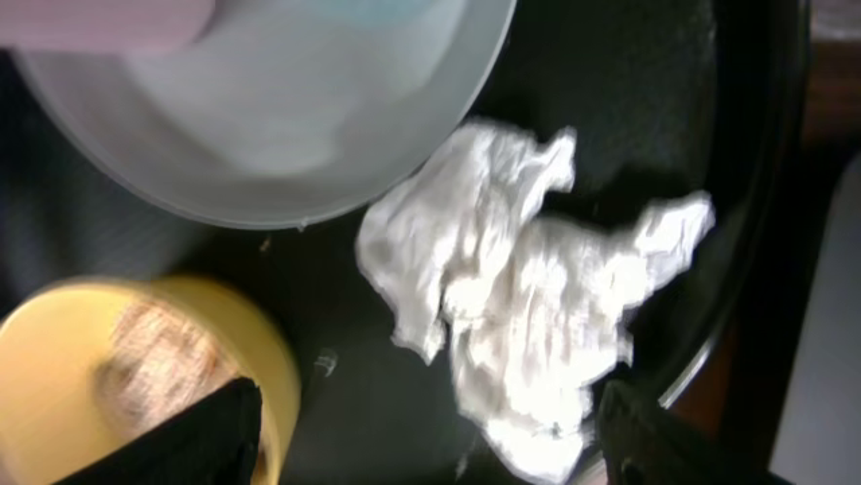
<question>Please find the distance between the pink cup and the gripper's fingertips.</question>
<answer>From the fingertips, the distance to the pink cup comes to 14.1 cm.</answer>
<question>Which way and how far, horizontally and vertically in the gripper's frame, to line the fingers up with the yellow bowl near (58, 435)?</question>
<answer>To line the gripper up with the yellow bowl near (58, 435) in its own frame, it should move 16.0 cm left and 8.4 cm down.</answer>
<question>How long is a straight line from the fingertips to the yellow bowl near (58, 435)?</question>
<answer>The separation between the fingertips and the yellow bowl measures 19.2 cm.</answer>
